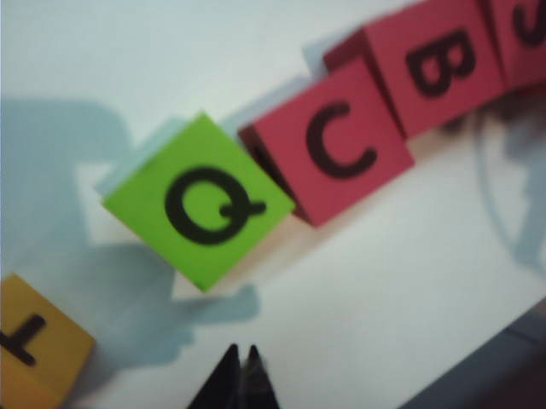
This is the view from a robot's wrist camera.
farther from lens, the spot at pixel (389, 288) or the spot at pixel (44, 195) ... spot at pixel (389, 288)
camera depth of the spot at pixel (154, 163) (centimetres) ... 13.8
the spot at pixel (429, 158) distance from lens (centimetres) ... 21.8
depth to the spot at pixel (95, 318) (centimetres) ... 18.9
